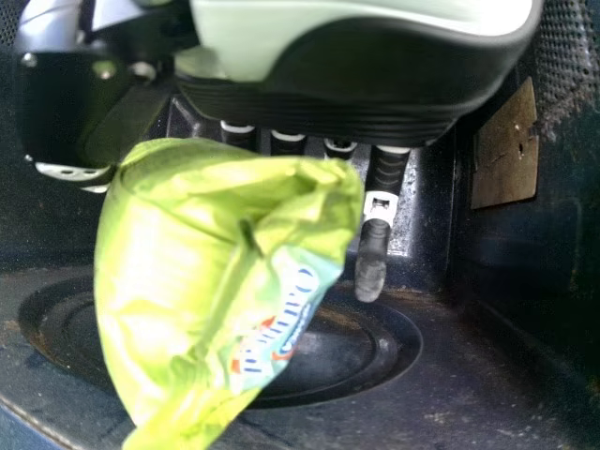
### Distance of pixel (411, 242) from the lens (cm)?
33.8 centimeters

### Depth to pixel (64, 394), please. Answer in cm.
7.3 centimeters

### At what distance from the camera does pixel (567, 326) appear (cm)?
8.8 centimeters

